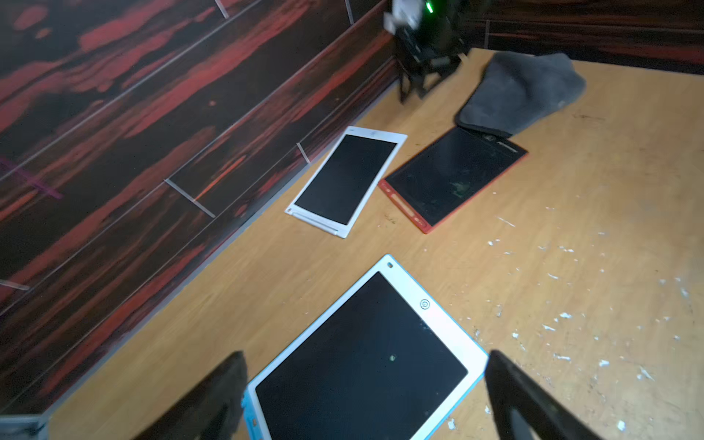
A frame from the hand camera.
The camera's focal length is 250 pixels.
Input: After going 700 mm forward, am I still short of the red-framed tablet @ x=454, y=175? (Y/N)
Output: N.
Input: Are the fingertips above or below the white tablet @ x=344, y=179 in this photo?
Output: In the photo, the fingertips are below the white tablet @ x=344, y=179.
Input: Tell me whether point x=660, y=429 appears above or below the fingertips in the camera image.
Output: In the camera image, point x=660, y=429 is below the fingertips.
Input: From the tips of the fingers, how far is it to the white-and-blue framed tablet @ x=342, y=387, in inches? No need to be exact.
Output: The white-and-blue framed tablet @ x=342, y=387 is 10 in away.
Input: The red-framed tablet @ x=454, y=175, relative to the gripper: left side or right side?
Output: Right, as far as I can tell.
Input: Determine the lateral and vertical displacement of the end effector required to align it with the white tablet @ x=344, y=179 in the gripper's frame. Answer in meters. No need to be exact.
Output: Aligning the claw with the white tablet @ x=344, y=179 in gripper coordinates takes 0.03 m to the left and 0.06 m down.
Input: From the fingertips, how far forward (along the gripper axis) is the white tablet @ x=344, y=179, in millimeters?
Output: That'd be 421 mm.
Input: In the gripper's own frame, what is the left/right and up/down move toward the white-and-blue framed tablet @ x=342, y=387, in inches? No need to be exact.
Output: Aligning the claw with the white-and-blue framed tablet @ x=342, y=387 in the gripper's frame takes 1 in to the left and 9 in down.
